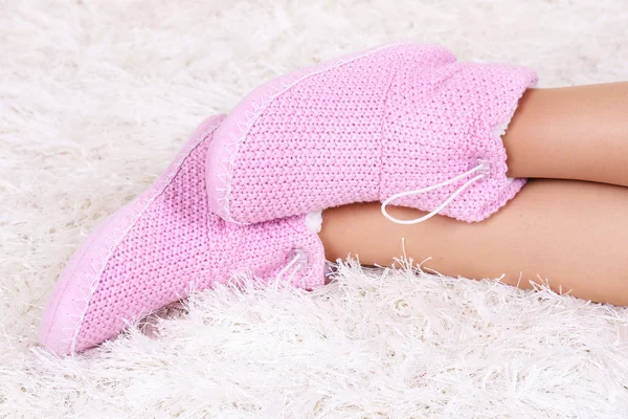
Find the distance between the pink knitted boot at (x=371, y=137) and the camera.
0.843 m
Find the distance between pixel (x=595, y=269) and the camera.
0.823 m
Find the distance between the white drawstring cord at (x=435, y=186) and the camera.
0.834 m
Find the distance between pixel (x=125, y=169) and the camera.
1.023 m
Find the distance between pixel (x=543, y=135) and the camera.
0.822 m
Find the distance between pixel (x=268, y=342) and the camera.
0.787 m
